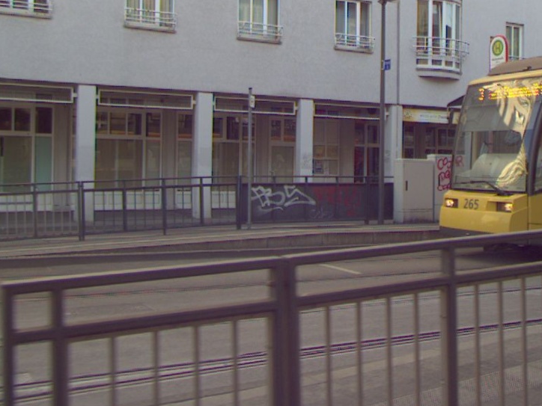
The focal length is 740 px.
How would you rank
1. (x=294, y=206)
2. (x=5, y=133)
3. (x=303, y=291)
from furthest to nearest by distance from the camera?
1. (x=5, y=133)
2. (x=294, y=206)
3. (x=303, y=291)

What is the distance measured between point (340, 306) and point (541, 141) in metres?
4.71

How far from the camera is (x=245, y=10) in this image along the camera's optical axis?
70.2 ft

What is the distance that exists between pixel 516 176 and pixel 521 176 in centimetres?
9

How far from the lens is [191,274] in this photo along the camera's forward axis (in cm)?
1090

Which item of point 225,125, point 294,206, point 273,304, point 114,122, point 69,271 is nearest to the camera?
point 273,304

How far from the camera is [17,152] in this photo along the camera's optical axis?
70.9ft

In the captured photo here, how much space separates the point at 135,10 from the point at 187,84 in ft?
7.82

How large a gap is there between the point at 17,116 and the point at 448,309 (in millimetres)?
16634

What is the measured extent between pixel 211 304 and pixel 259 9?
14559 mm

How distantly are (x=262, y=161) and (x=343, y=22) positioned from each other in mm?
5217

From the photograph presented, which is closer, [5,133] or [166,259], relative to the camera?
[166,259]

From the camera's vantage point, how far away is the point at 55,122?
21845 mm

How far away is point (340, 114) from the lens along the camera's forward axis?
86.2ft

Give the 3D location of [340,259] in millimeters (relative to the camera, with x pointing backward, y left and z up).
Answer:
(-12145, -1153, -893)

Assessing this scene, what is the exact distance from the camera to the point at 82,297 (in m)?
9.21

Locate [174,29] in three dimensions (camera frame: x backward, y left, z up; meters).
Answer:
(-20.30, 2.64, 4.63)

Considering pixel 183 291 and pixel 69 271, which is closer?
pixel 183 291

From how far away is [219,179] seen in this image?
80.3 feet

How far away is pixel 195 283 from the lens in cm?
1017

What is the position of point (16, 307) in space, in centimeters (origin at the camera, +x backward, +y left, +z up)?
(-858, 285, -113)

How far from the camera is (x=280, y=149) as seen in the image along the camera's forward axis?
25.5 metres

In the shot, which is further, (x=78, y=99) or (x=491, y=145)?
(x=78, y=99)
